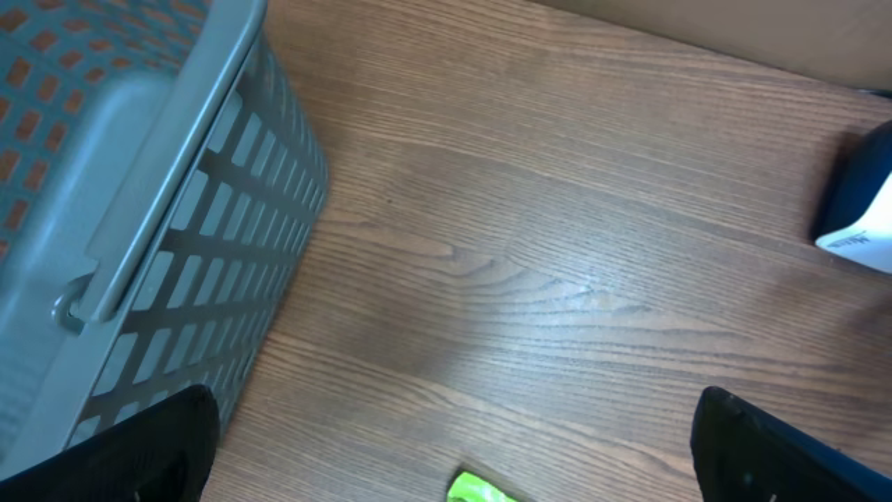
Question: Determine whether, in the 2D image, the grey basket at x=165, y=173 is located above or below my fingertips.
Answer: Above.

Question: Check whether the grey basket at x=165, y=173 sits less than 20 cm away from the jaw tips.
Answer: Yes.

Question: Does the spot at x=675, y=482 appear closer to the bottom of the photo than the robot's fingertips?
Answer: Yes.

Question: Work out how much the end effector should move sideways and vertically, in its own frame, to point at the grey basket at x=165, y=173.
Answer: 9.4 cm to the left and 2.9 cm up.

